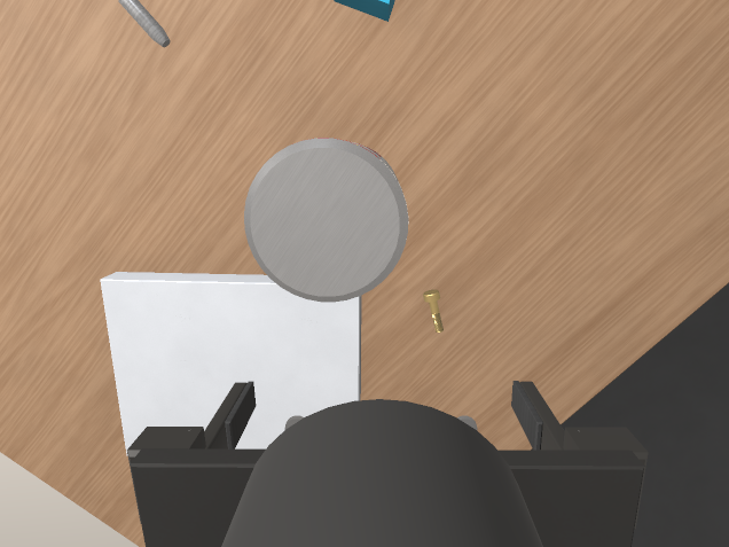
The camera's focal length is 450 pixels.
Input: Out of the bolt at x=433, y=307 and the can at x=326, y=219, which is closer in?
Output: The can, by the look of it.
Input: What depth does the camera see the plug at x=146, y=21 at?
Output: Looks like 27 centimeters.
Input: Camera distance of the box at x=222, y=344?
Output: 31 centimeters from the camera.
Input: how far away is pixel x=436, y=208 from the camera in this shot
Output: Maybe 30 centimeters.
Input: Depth to pixel x=170, y=361, please.
Output: Pixel x=170, y=361 sits about 32 centimeters away.
